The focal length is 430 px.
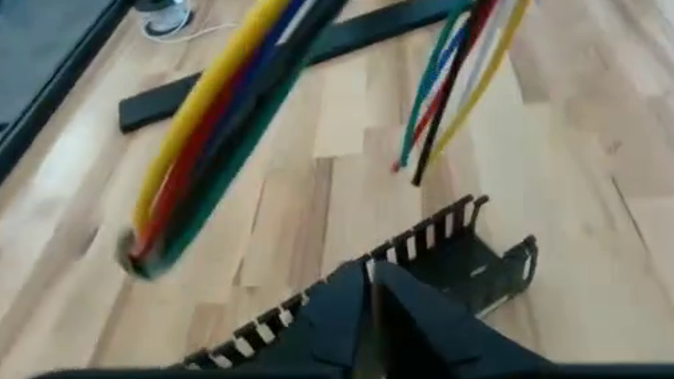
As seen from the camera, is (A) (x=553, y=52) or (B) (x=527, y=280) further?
(A) (x=553, y=52)

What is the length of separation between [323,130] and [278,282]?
15.4 centimetres

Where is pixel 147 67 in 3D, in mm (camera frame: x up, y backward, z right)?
(147, -525, -229)

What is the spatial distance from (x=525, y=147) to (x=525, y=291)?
0.409 ft

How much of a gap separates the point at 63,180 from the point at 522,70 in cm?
43.9

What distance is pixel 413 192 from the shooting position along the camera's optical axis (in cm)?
32.2

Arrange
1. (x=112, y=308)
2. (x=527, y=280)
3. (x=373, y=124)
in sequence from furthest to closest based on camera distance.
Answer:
(x=373, y=124) → (x=112, y=308) → (x=527, y=280)

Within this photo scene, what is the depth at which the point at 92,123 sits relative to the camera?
46.4 centimetres

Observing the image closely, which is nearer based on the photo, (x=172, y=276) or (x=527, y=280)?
(x=527, y=280)

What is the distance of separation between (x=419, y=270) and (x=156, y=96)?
13.83 inches

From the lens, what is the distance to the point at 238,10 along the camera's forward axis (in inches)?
22.88

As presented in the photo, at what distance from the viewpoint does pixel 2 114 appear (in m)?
2.299

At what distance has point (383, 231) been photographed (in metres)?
0.303

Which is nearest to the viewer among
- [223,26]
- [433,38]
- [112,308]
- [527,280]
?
[527,280]

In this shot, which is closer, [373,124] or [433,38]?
[373,124]

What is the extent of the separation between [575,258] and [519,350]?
0.234 metres

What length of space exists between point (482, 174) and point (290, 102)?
199 millimetres

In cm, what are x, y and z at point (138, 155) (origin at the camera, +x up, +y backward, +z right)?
(3.2, -41.2, -19.0)

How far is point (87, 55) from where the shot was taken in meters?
0.566

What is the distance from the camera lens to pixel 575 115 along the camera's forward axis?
1.134ft

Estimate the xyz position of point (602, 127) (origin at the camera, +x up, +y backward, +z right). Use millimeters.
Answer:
(47, -332, 203)

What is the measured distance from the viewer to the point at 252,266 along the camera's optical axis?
30.2 cm

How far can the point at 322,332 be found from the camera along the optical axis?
0.219ft
